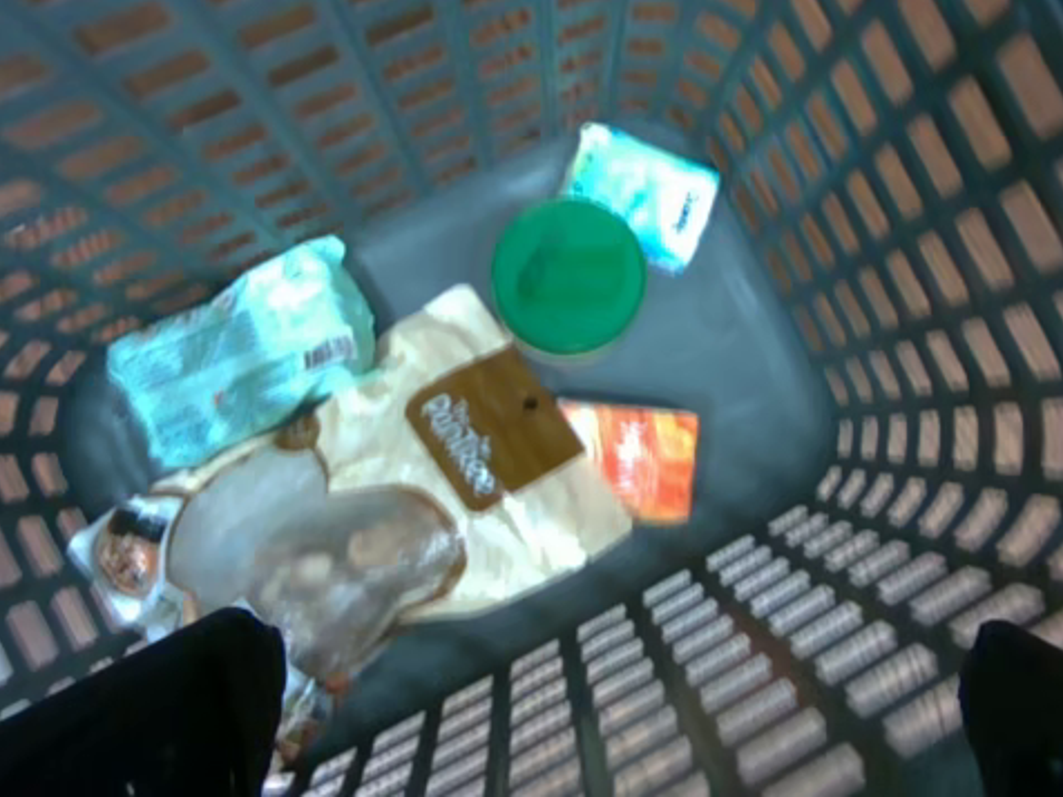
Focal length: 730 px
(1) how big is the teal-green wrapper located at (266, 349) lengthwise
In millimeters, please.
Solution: Approx. 115 mm.
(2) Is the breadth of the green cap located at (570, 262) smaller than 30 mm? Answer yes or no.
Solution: No.
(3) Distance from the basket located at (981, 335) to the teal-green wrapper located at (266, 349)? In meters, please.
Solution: Approx. 0.310 m.
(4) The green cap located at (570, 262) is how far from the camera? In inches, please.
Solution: Approx. 12.0 in.
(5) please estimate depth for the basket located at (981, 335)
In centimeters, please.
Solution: Approx. 25.3 cm.
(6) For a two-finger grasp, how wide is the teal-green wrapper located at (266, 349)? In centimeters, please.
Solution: Approx. 6.7 cm.
